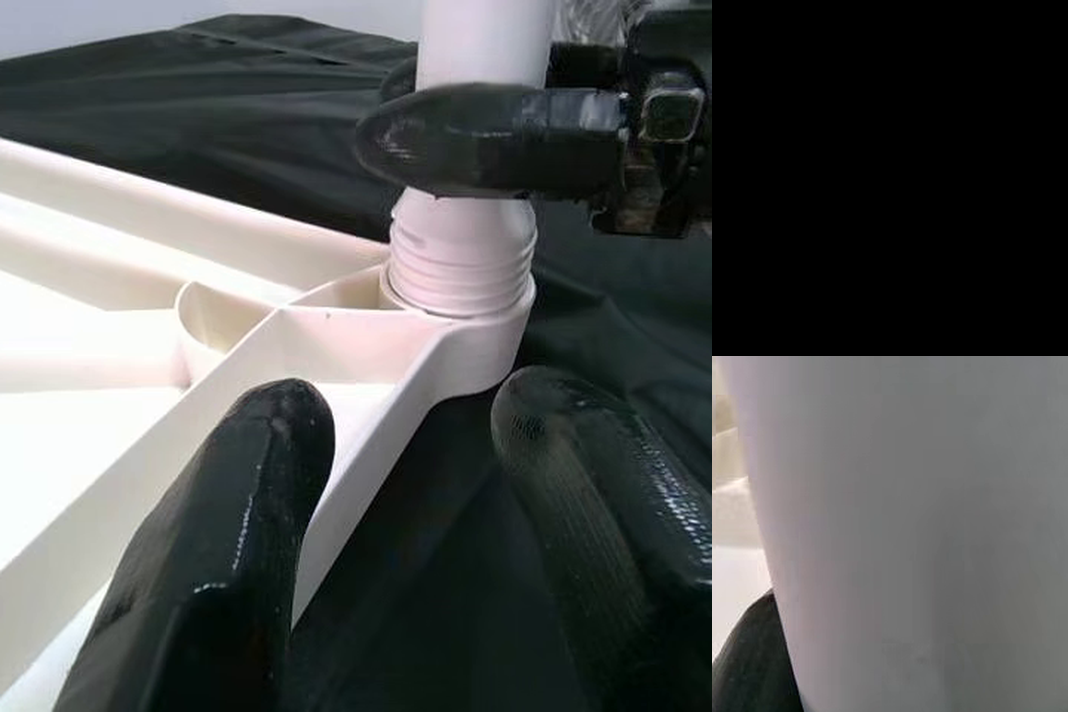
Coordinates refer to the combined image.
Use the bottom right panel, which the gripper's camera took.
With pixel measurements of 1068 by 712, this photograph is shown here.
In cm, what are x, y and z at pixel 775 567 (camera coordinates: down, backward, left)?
(0.4, -5.8, 1.3)

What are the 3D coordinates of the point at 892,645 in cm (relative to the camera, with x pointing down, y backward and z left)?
(1.1, -5.4, 0.0)

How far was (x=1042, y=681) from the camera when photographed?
5.6 cm

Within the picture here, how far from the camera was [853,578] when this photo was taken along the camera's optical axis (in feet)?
0.173

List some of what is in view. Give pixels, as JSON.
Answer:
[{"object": "leg", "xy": [932, 489]}]

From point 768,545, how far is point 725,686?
18 millimetres

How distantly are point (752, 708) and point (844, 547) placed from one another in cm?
2.1

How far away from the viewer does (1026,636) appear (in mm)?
54

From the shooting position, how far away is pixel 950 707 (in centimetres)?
5.5

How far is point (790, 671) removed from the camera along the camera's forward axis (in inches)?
2.47

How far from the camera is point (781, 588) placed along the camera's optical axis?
0.058m

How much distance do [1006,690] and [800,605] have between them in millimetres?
23

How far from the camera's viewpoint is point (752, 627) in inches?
2.66

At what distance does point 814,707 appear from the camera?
61 millimetres
